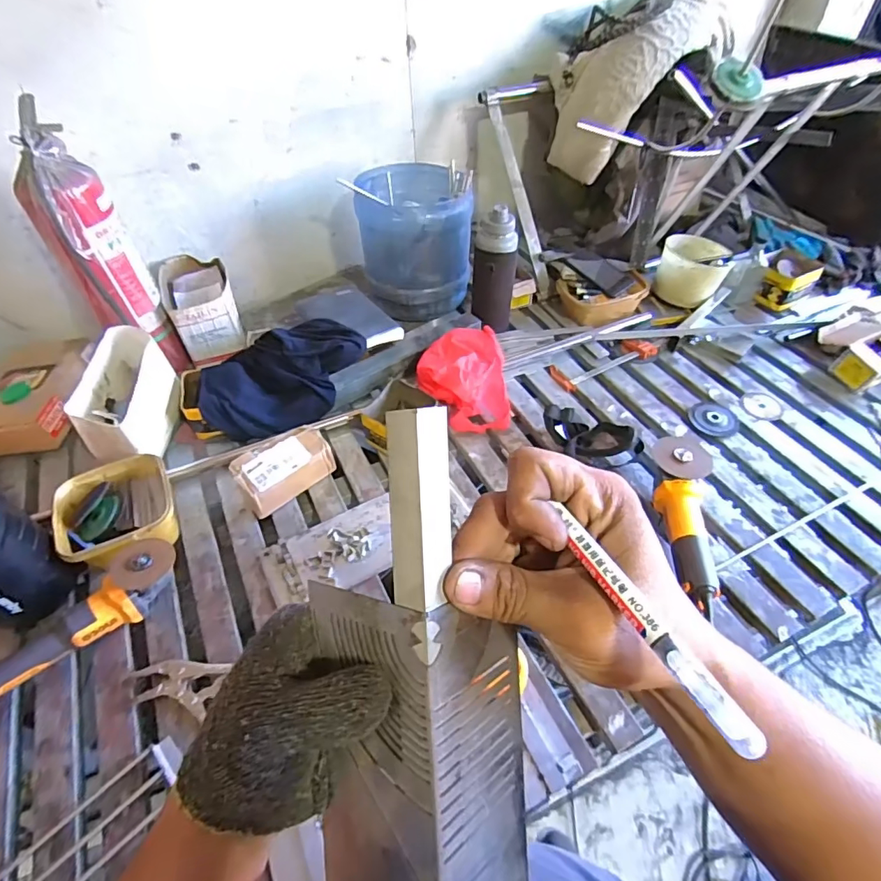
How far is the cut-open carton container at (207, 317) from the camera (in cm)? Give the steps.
Edges: (181, 255), (214, 363)
Actual size ≈ 26.9 cm
Apparent size = √((214 - 181)² + (363 - 255)²) = 113 px
Focal length ≈ 500 px
Distance = focal length · actual size / apparent size = 500 · 26.9 / 113 = 119.0 cm
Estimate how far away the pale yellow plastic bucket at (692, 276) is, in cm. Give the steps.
Edges: (702, 236), (679, 308)
Actual size ≈ 18.8 cm
Apparent size = √((702 - 679)² + (308 - 236)²) = 76 px
Distance = focal length · actual size / apparent size = 500 · 18.8 / 76 = 123.7 cm
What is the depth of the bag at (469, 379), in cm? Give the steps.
Edges: (463, 327), (463, 432)
Actual size ≈ 22.1 cm
Apparent size = 432 - 327 = 105 px
Distance = focal length · actual size / apparent size = 500 · 22.1 / 105 = 105.2 cm
